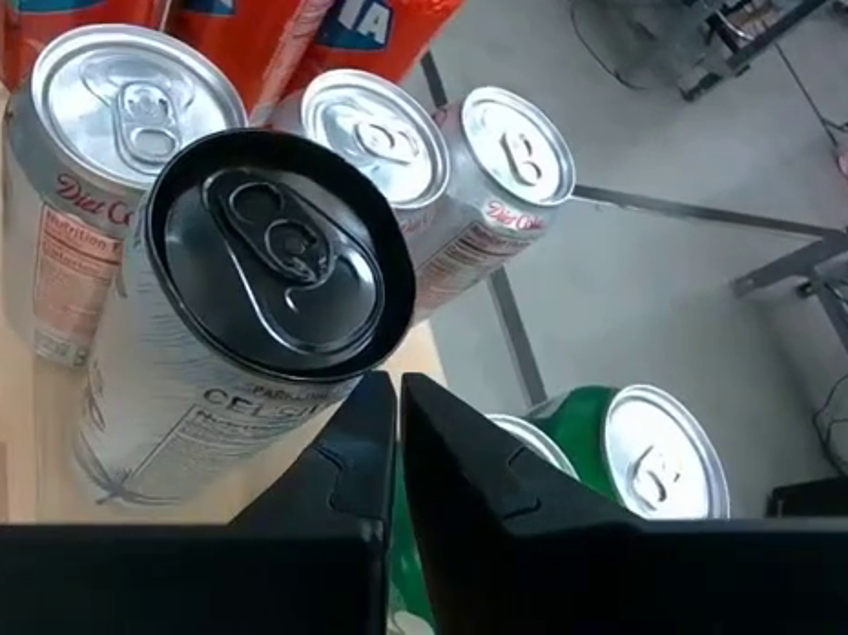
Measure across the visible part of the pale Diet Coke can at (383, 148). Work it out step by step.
Physical span ≈ 5.3 cm
Opposite edges: (311, 84), (438, 197)
Span in the image = √((438 - 311)² + (197 - 84)²) = 170 px
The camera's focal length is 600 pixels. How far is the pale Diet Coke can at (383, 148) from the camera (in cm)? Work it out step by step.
Depth = focal length · physical span / span in the image = 600 · 5.3 / 170 = 18.7 cm
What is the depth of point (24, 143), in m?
0.142
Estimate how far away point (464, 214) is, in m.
0.215
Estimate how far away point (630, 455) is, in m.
0.180
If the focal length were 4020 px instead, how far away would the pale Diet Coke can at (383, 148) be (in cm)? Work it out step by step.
Depth = focal length · physical span / span in the image = 4020 · 5.3 / 170 = 125.3 cm
